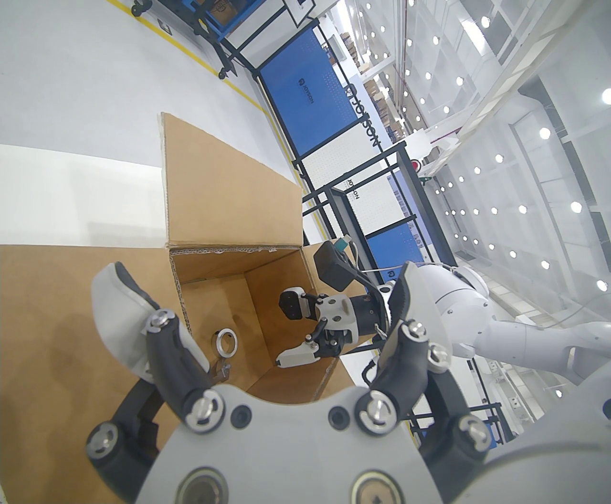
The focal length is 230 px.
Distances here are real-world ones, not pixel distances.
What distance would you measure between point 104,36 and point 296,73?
8.683 feet

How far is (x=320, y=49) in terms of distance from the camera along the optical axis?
298.5cm

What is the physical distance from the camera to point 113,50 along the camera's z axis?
1215 millimetres

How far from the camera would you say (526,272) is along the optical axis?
4559 mm

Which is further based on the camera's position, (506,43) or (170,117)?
(506,43)

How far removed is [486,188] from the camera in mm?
4723

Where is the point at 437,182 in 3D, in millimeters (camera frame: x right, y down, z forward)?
(3548, -1812, 5477)

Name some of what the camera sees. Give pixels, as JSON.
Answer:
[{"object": "ring", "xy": [224, 342]}]

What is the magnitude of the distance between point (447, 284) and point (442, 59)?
5635 millimetres

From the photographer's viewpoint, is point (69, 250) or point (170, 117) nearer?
point (69, 250)

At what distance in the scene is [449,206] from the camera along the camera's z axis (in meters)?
5.463

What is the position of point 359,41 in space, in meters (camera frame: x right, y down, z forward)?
(1.338, -4.262, 4.288)

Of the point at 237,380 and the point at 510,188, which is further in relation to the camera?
the point at 510,188

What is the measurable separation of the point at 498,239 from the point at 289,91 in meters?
5.396

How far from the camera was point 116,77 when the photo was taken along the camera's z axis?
117.4cm

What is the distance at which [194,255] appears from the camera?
25.7 cm

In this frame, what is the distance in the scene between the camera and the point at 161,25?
173.9 centimetres

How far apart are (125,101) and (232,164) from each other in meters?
1.423
